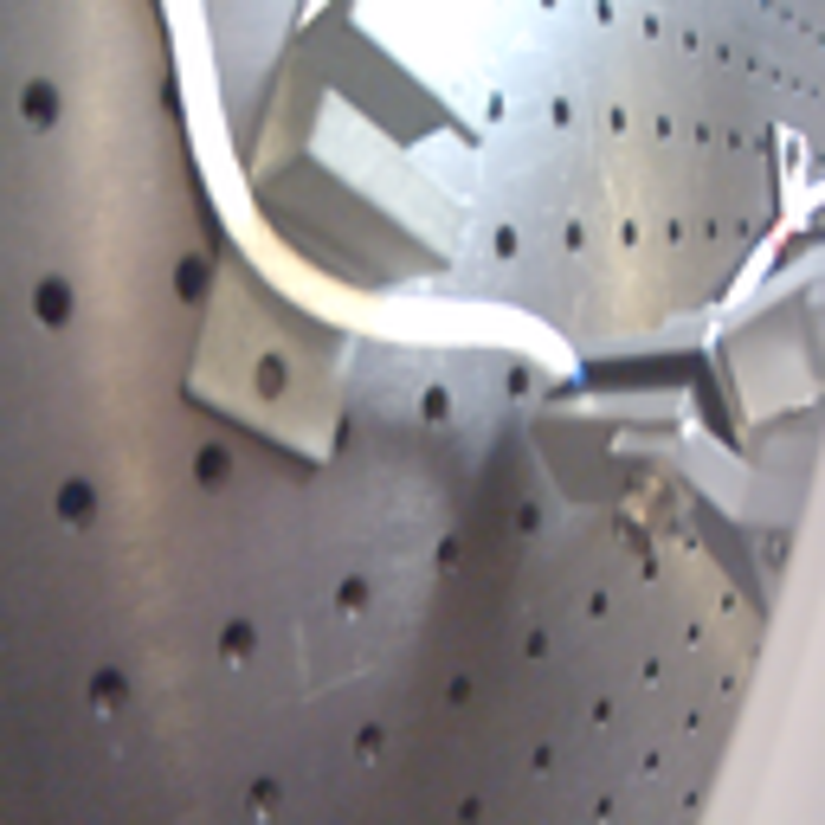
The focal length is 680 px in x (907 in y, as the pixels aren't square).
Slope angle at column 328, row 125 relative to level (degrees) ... 1
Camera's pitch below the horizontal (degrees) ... 54
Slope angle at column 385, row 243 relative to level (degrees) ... 88
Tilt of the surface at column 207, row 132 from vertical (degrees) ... 76
